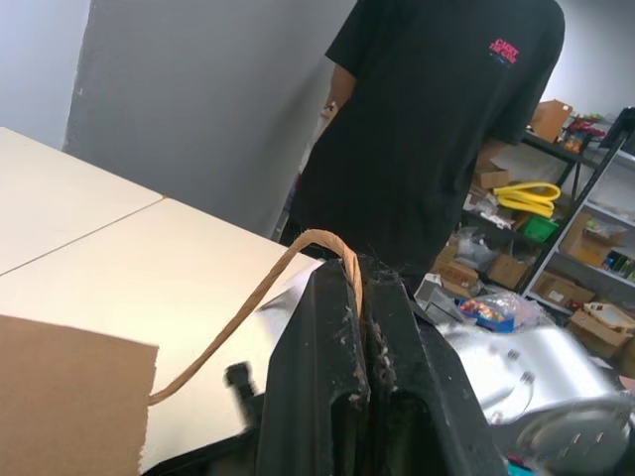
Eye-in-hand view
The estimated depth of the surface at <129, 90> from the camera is 88.5 cm.
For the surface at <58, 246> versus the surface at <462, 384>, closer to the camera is the surface at <462, 384>.
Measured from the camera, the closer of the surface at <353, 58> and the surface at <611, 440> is the surface at <611, 440>.
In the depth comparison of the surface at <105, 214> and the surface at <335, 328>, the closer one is the surface at <335, 328>.
